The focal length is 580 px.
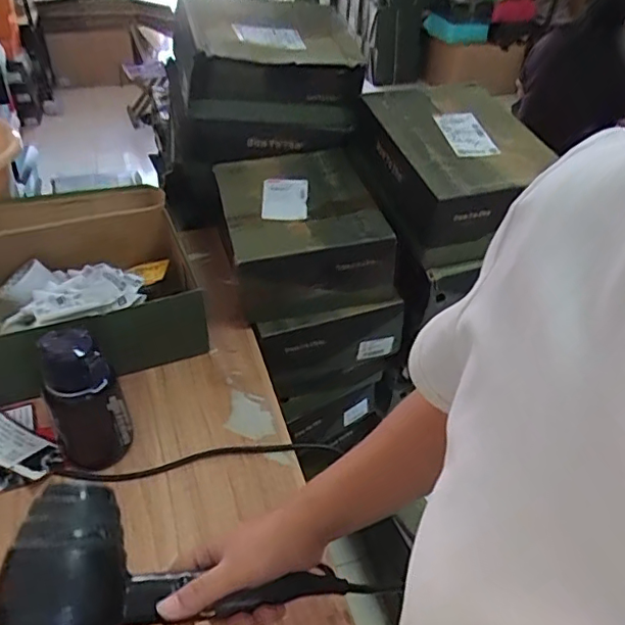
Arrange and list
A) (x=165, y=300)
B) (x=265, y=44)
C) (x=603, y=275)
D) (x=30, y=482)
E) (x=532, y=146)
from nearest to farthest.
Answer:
(x=603, y=275) → (x=30, y=482) → (x=165, y=300) → (x=532, y=146) → (x=265, y=44)

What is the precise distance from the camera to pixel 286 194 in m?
1.03

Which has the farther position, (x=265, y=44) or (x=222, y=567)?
(x=265, y=44)

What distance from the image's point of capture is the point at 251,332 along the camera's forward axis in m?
0.94

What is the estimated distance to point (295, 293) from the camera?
3.028ft

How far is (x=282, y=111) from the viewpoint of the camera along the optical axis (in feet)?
3.53

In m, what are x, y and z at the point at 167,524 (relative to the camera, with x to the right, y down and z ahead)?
(-0.175, 0.256, 0.699)

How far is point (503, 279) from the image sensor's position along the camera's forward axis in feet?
0.87

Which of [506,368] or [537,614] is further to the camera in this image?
[506,368]

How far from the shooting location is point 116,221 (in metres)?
1.01

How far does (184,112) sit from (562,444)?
100.0 cm

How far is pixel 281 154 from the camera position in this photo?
1138 mm

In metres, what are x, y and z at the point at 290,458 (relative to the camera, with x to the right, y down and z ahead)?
(-0.029, 0.195, 0.774)

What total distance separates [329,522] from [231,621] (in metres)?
0.10

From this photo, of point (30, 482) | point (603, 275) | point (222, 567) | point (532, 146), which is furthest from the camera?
point (532, 146)

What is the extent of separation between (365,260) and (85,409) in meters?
0.47

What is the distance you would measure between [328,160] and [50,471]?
28.01 inches

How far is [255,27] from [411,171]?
451 millimetres

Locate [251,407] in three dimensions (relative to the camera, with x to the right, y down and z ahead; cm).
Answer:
(-8.9, 13.9, 84.4)

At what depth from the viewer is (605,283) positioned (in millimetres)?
221

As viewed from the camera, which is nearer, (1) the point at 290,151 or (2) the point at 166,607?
(2) the point at 166,607

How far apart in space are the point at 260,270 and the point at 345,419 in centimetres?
49.9

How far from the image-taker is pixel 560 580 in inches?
7.60
